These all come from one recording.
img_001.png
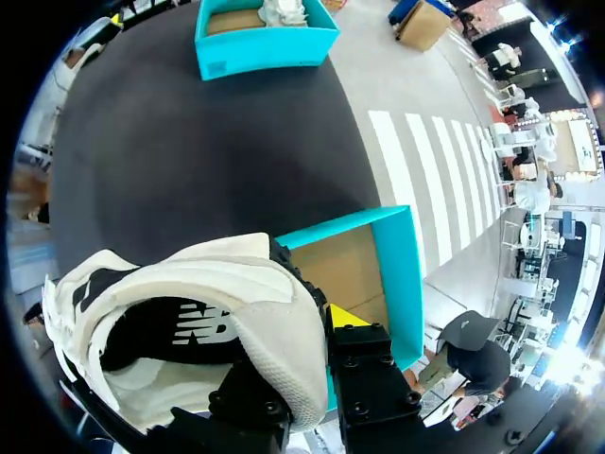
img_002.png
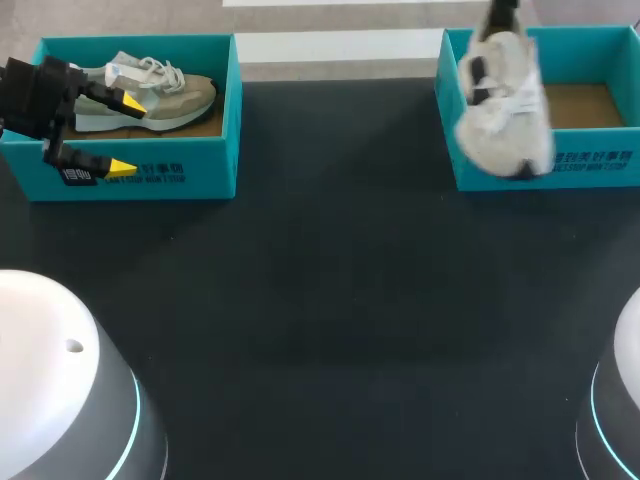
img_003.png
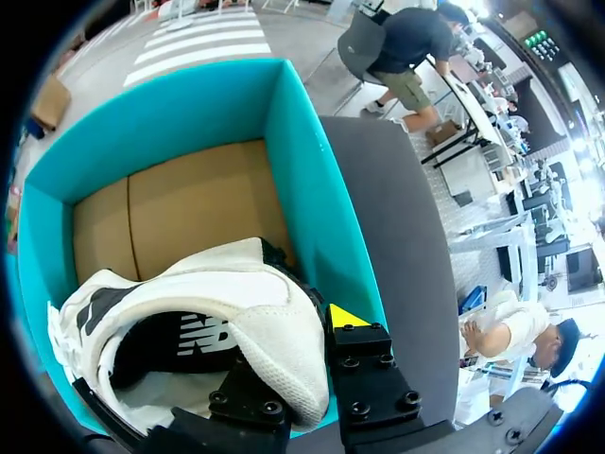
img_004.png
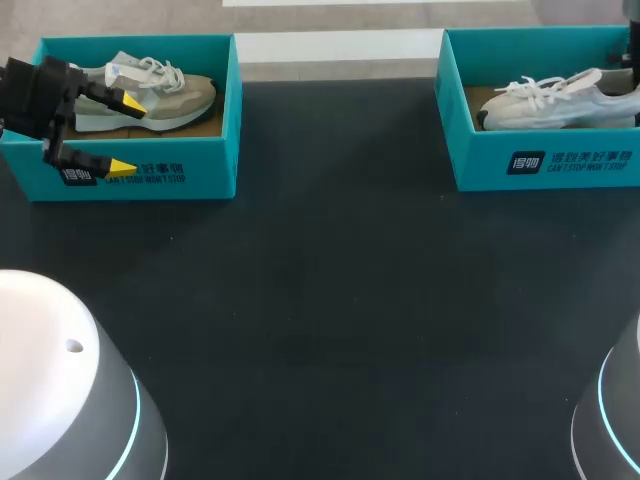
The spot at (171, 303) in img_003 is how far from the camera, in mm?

Roughly 63 millimetres.

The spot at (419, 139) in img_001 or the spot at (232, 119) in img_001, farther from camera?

The spot at (419, 139) in img_001.

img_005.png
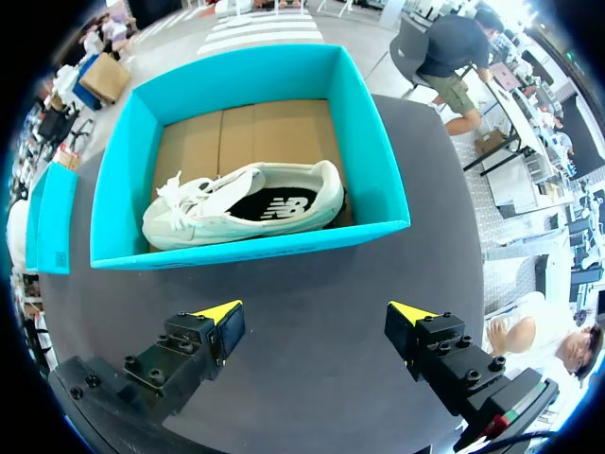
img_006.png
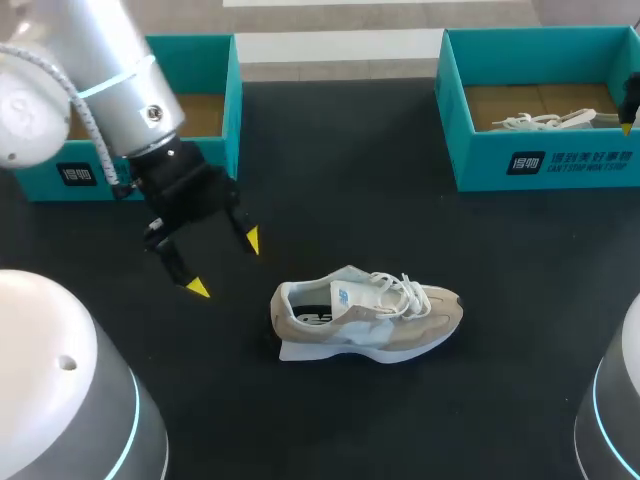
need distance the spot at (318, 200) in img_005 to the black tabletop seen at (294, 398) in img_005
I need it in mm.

Roughly 321 millimetres.

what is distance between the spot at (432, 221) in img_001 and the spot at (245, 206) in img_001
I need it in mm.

Roughly 1685 millimetres.

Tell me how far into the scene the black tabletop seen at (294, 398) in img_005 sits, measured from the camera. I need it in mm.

Roughly 251 millimetres.

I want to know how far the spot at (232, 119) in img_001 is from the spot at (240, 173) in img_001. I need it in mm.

Roughly 125 millimetres.

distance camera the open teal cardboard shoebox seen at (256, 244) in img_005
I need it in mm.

Roughly 152 millimetres.

